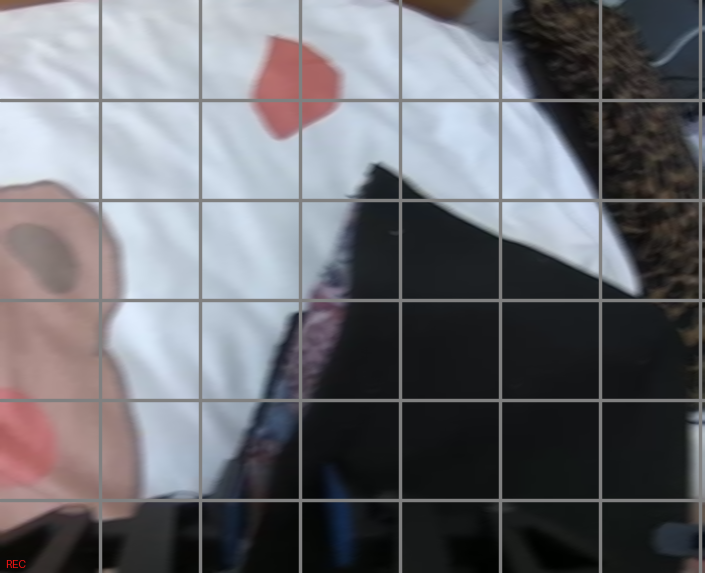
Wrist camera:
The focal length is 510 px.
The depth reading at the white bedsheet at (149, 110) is 21.4 cm.
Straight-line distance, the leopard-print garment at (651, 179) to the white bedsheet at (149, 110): 30.5 cm.
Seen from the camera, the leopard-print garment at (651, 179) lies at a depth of 29.7 cm.
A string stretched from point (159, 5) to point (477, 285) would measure 23.1 cm.
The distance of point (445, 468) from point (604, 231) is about 24.5 cm.
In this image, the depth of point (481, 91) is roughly 33.3 cm.
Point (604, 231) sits 33.3 cm from the camera.
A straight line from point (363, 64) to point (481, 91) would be 9.2 cm long.
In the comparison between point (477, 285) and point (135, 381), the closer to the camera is point (135, 381).
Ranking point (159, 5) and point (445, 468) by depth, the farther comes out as point (159, 5).
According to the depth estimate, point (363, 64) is 29.2 cm from the camera.
